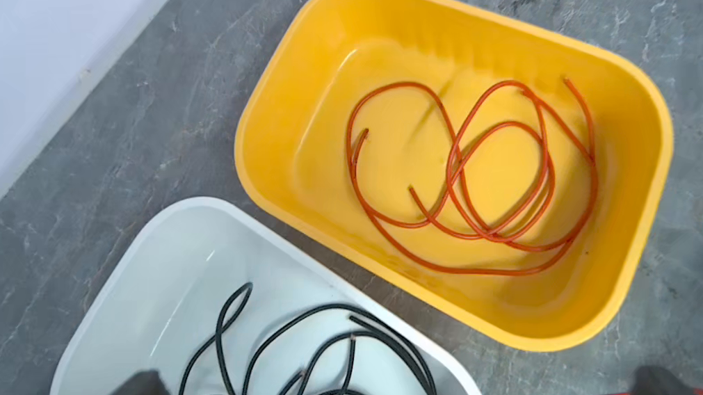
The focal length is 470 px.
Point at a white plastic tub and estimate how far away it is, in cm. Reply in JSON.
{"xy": [203, 247], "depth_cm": 33.4}
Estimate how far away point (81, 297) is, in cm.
36.6
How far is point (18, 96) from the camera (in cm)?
41.7
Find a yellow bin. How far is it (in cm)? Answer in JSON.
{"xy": [375, 32], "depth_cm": 36.5}
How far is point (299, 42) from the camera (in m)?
0.33
